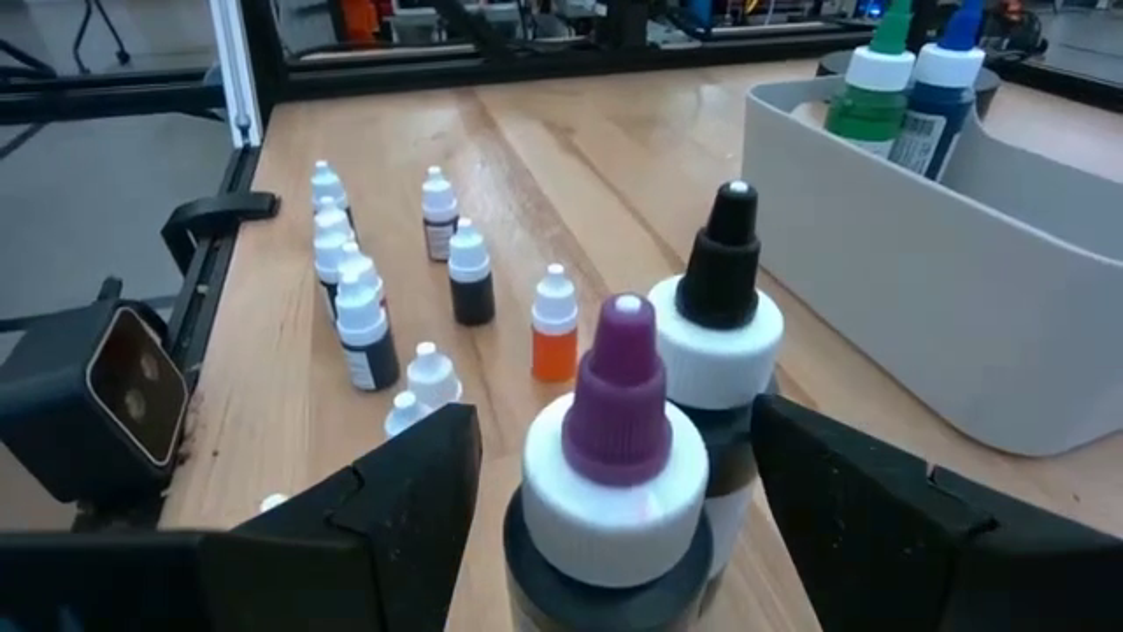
<question>depth of the orange-bodied bottle at (555, 292)
A) 16.3 in
B) 4.3 in
C) 8.4 in
D) 31.9 in</question>
<answer>C) 8.4 in</answer>
<question>Width of the orange-bodied bottle at (555, 292) please.</question>
<answer>0.7 in.</answer>
<question>how far away is the black-tipped bottle at (720, 318) from the camera in this shot
A) 4.0 in
B) 13.7 in
C) 2.1 in
D) 7.3 in</question>
<answer>A) 4.0 in</answer>
